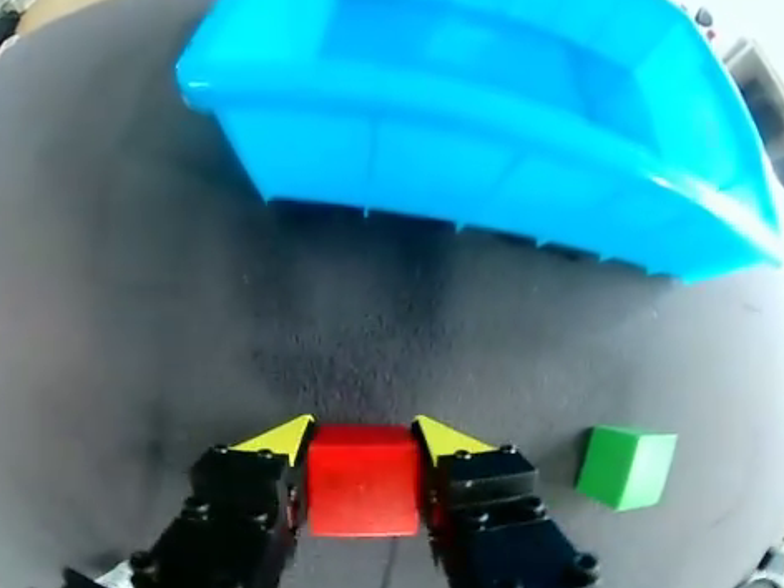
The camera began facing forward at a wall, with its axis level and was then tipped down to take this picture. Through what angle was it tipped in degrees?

78 degrees

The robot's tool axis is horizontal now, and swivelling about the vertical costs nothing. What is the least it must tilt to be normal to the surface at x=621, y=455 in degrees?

3 degrees

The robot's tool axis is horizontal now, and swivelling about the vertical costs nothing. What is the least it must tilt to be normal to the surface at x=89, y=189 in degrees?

90 degrees

